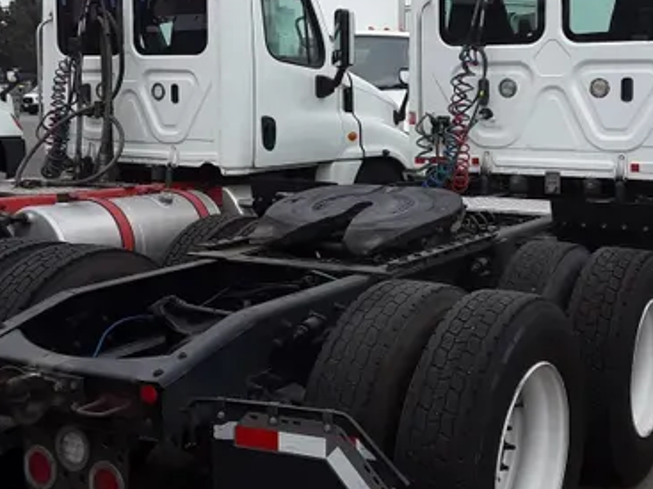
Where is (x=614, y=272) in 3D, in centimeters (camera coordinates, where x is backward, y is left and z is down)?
(-422, -124, 13)

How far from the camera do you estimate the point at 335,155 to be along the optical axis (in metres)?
8.16

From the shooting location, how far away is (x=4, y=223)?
229 inches

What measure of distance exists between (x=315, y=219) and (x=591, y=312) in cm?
121

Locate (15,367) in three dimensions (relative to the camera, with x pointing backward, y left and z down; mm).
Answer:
(-3193, 944, 369)

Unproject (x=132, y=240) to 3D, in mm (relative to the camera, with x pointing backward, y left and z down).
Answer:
(-6243, 1174, -28)

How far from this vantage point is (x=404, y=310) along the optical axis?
10.7 ft

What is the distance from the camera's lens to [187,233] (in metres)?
5.22

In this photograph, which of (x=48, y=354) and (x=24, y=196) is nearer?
(x=48, y=354)

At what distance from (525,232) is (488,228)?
20 centimetres

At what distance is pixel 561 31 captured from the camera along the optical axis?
5866mm

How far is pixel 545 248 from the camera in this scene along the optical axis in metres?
4.41

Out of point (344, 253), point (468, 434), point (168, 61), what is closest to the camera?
point (468, 434)

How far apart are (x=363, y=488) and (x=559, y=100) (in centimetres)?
389

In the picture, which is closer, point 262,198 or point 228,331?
point 228,331

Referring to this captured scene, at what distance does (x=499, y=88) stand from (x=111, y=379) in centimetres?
381

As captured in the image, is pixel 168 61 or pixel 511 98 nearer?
pixel 511 98

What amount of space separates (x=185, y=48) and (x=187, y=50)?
0.07ft

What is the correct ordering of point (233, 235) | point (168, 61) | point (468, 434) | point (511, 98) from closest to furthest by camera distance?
point (468, 434)
point (233, 235)
point (511, 98)
point (168, 61)

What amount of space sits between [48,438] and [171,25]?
4554 millimetres

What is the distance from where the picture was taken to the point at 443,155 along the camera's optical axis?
20.2 ft

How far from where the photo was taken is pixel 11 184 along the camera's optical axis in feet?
23.4

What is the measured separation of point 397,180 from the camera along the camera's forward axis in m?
9.09
